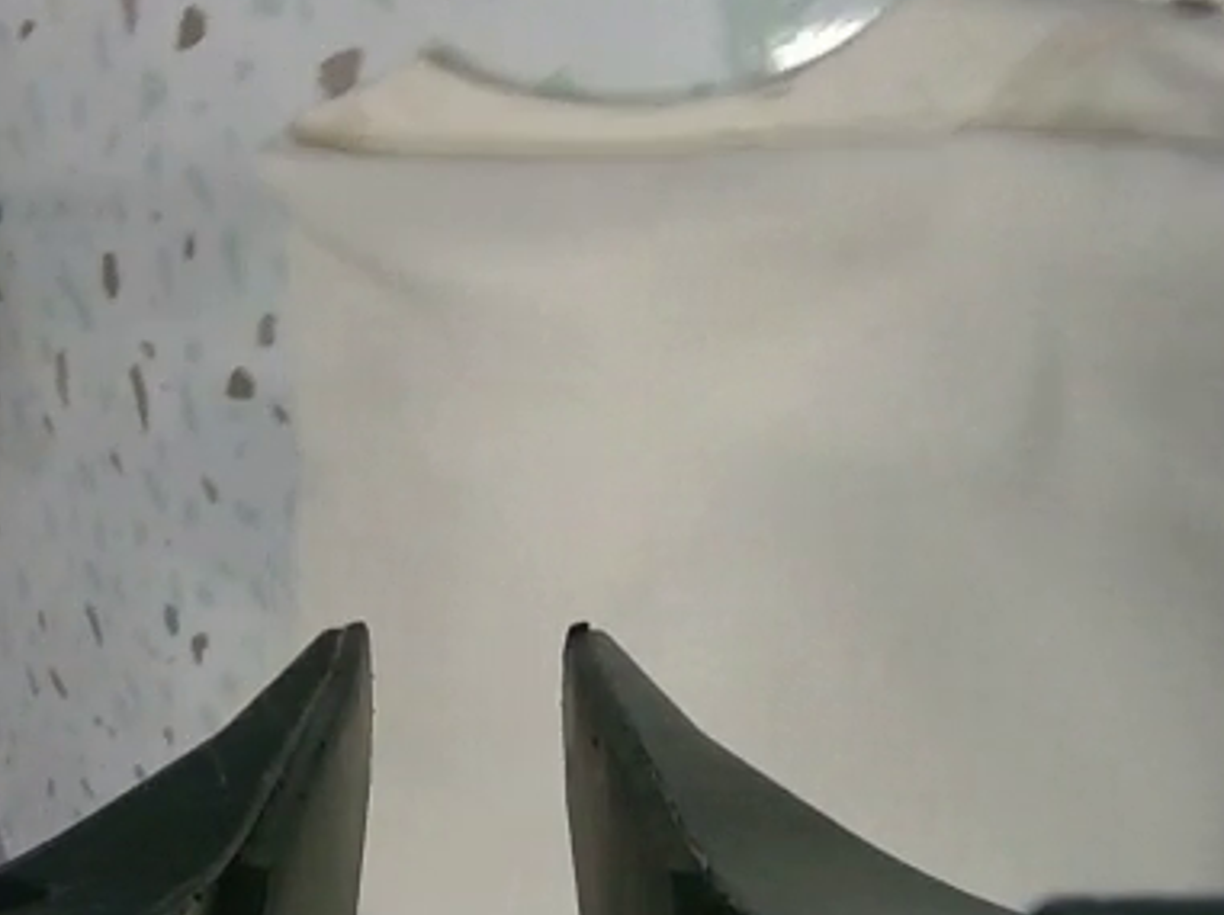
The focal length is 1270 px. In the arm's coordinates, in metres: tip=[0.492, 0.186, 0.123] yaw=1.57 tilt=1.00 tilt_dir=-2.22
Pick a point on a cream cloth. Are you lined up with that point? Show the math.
Cream cloth: at (946, 386)
Where the gripper would land if lowered vertically: (956, 475)
Gap right in the image ≈ -0.004 m
Gap up in the image ≈ 0.015 m
Image right, in the arm's axes = (cos(yaw), sin(yaw)) = (cos(1.57), sin(1.57)) = (0.001, 1.000)
Image up, in the arm's axes = (-sin(yaw), cos(yaw)) = (-1.000, 0.001)
Move = gap right × image right + gap up × image up = -0.004 × (0.001, 1.000) + 0.015 × (-1.000, 0.001) = (-0.015, -0.004) m
New position = tip + move = (0.492, 0.186) + (-0.015, -0.004) = (0.477, 0.182) m
Length of the move = √((-0.015)² + (-0.004)²) = 0.016 m
Lined up (within 0.02 m)? 0.016 < 0.02, so yes
